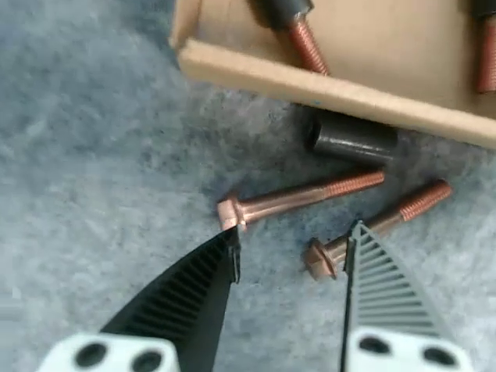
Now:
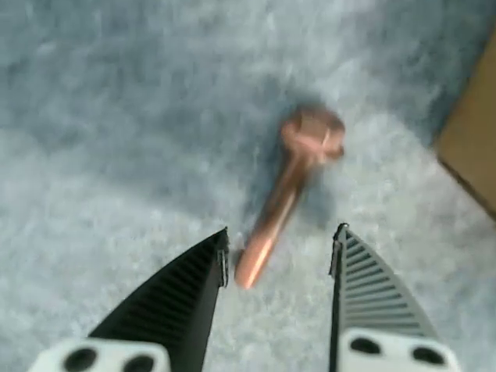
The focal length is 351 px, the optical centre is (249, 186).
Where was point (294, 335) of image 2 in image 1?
[86, 291]
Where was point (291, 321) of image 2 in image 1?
[81, 270]
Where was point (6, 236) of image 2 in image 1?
out of view
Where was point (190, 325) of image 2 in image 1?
on the gripper
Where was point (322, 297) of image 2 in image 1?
[110, 235]
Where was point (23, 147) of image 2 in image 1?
out of view
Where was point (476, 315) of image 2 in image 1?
[258, 253]
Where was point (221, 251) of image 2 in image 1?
on the gripper
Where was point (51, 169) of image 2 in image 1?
out of view
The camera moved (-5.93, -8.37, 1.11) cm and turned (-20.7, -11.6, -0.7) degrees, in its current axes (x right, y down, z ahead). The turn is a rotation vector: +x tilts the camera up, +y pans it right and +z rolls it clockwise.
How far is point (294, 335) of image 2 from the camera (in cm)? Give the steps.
Match in image 1: (86, 291)
Lens distortion: small
Without the rotation = (86, 291) rotated by (20.7, 11.6, 0.7) degrees = (170, 157)
Disparity in y = 157 - 335 = -178 px
Pixels from centre = 157 - 186 = -29 px
Depth = (focal length * move down - pixels from centre * move ahead) / disparity = (351 * (-8.37) - (-29) * 1.11) / (-178) = (-2937.87 - (-32.19)) / (-178) = -2905.68 / (-178) = 16.3 cm
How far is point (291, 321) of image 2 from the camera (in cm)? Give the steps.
Match in image 1: (81, 270)
Lens distortion: small
Without the rotation = (81, 270) rotated by (20.7, 11.6, 0.7) degrees = (164, 138)
Disparity in y = 138 - 321 = -183 px
Pixels from centre = 138 - 186 = -48 px
Depth = (focal length * move down - pixels from centre * move ahead) / disparity = (351 * (-8.37) - (-48) * 1.11) / (-183) = (-2937.87 - (-53.28)) / (-183) = -2884.59 / (-183) = 15.8 cm
